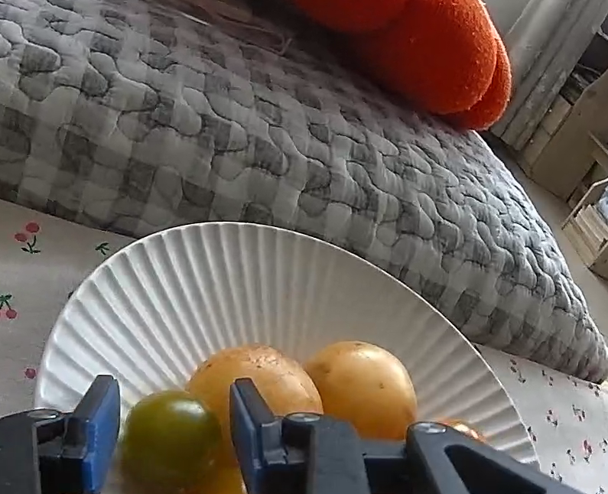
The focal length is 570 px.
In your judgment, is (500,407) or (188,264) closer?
(188,264)

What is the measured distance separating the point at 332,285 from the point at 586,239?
6.275 ft

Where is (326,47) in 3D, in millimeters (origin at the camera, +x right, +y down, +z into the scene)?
(22, -154, 426)

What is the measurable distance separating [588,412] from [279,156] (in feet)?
0.981

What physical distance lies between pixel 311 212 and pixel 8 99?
157mm

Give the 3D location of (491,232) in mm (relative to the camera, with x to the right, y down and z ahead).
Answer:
(123, -9, 359)

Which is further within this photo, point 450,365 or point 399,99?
point 399,99

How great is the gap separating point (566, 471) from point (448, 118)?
0.934 feet

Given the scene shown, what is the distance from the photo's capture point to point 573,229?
1955 mm

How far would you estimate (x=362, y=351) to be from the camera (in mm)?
221

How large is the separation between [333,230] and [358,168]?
0.043 metres

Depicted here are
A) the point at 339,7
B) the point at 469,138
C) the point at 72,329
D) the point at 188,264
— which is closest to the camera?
the point at 72,329

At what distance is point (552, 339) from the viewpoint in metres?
0.383

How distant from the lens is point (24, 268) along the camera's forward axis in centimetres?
21.8

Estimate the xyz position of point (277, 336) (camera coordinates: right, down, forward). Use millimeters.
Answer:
(-11, 38, 241)

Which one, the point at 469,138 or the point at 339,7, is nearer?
the point at 339,7

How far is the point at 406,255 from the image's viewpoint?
1.047 feet

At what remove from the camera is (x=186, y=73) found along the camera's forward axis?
27.9 centimetres

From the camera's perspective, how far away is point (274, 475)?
0.102m

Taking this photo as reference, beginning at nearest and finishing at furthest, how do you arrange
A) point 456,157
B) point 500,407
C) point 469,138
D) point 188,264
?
point 188,264, point 500,407, point 456,157, point 469,138

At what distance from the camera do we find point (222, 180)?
0.893 ft

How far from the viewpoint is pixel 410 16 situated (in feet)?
1.187

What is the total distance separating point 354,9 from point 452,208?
0.462 ft
